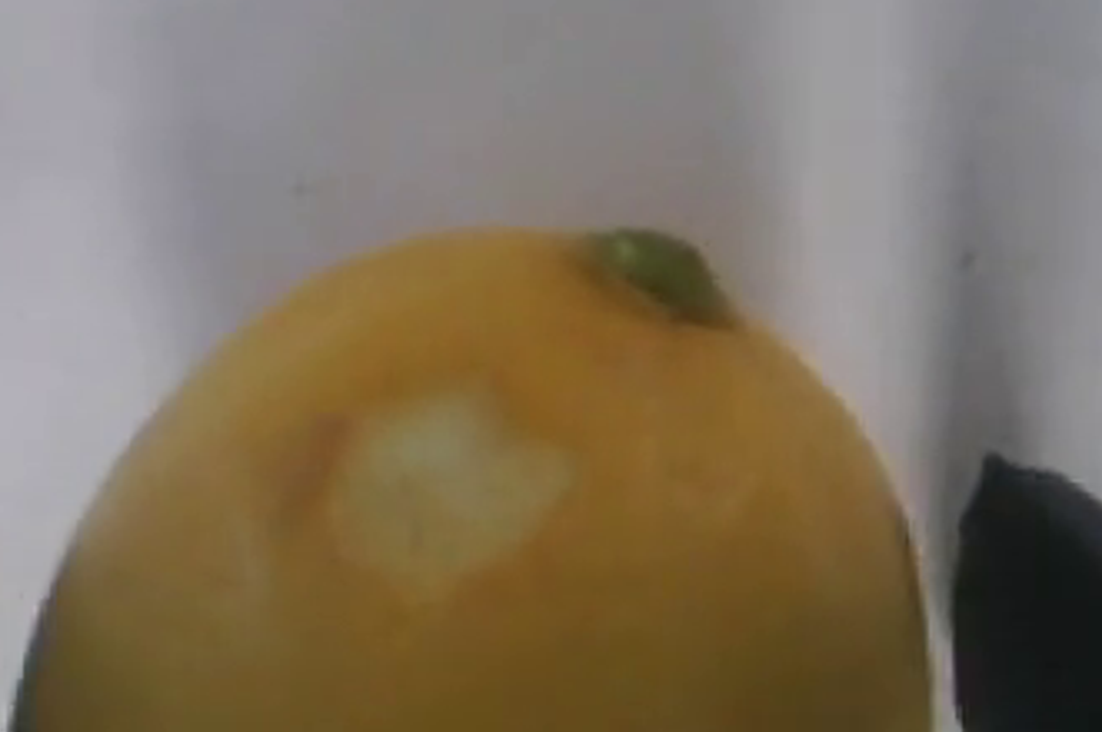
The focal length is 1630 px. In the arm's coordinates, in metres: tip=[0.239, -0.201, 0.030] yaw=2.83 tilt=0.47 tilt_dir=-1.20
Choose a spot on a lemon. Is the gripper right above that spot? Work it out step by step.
Lemon: pixel (467, 660)
Where the gripper would land: (468, 588)
Error right in the image ≈ 0.011 m
Error up in the image ≈ 0.007 m, after correcting for the viewing angle (in raw pixels, the point is below the landing spot)
Image right, in the arm's axes = (cos(yaw), sin(yaw)) = (cos(2.83), sin(2.83)) = (-0.952, 0.307)
Image up, in the arm's axes = (-sin(yaw), cos(yaw)) = (-0.307, -0.952)
Move = error right × image right + error up × image up = 0.011 × (-0.952, 0.307) + 0.007 × (-0.307, -0.952) = (-0.013, -0.003) m
Target = tip + move = (0.239, -0.201) + (-0.013, -0.003) = (0.226, -0.204) m
Distance to move = √((-0.013)² + (-0.003)²) = 0.013 m
Lined up (within 0.02 m)? 0.013 < 0.02, so yes
